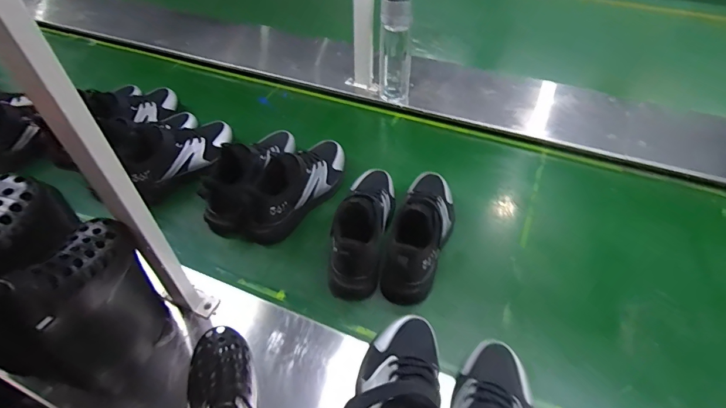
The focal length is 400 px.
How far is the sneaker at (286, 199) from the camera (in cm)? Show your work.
Edges: (241, 233), (338, 143)
True span across the view ≈ 24.5 cm
Apparent span = √((338 − 241)² + (233 − 143)²) = 132 px
Distance = focal length × true span / apparent span = 400 × 24.5 / 132 = 74.2 cm
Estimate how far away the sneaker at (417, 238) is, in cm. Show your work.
Edges: (440, 175), (395, 304)
True span across the view ≈ 22.6 cm
Apparent span = √((440 − 395)² + (304 − 175)²) = 137 px
Distance = focal length × true span / apparent span = 400 × 22.6 / 137 = 66.0 cm
